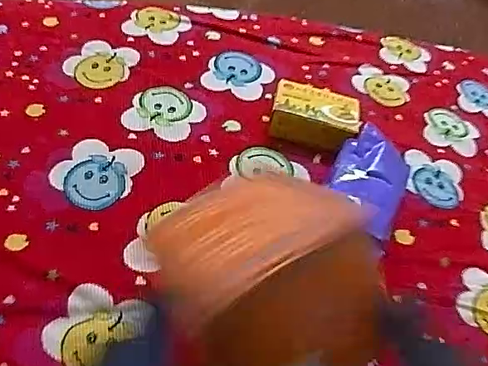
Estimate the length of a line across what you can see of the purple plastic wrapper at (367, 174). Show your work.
Actual span ≈ 3.7 cm
Edge pixels: (342, 146), (397, 208)
Apparent span = √((397 − 342)² + (208 − 146)²) = 83 px
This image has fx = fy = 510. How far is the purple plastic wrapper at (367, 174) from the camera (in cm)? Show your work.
Distance = focal length × actual span / apparent span = 510 × 3.7 / 83 = 22.7 cm
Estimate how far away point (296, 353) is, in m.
0.114
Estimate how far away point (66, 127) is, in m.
0.218
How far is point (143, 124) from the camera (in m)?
0.231
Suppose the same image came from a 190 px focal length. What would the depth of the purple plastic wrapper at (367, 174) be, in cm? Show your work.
Distance = focal length × actual span / apparent span = 190 × 3.7 / 83 = 8.5 cm
